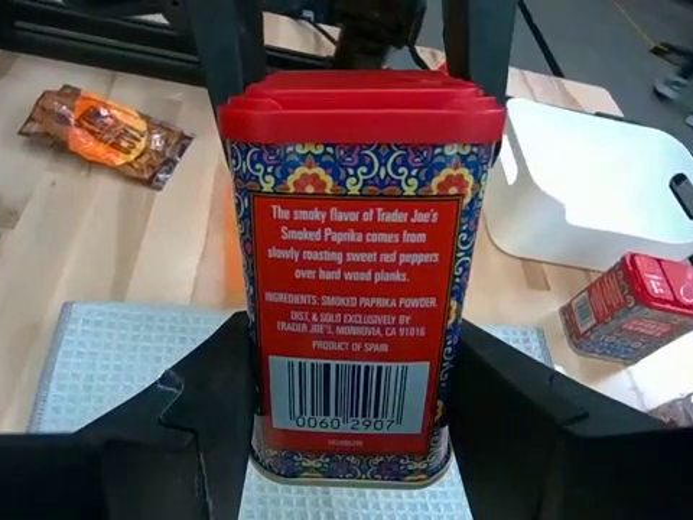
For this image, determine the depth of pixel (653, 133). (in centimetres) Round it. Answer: Estimated at 50 centimetres.
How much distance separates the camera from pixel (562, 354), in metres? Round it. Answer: 0.40 metres.
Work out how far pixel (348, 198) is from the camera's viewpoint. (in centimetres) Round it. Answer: Around 7 centimetres.
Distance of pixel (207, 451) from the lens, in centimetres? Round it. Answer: Looks like 6 centimetres.
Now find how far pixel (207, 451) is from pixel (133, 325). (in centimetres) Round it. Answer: Somewhere around 27 centimetres.
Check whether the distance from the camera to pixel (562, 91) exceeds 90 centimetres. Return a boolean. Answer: false
